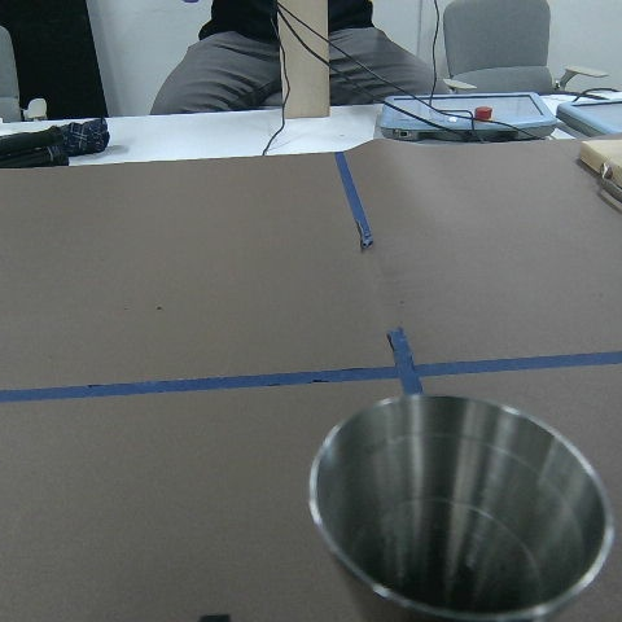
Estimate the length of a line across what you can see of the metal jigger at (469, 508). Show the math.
Actual size ≈ 7.1 cm
Endpoints: (311, 508), (609, 508)
Size in the image = 609 - 311 = 298 px
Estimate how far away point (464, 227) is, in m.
0.479
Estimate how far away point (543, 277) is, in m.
0.403
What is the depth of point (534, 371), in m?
0.317
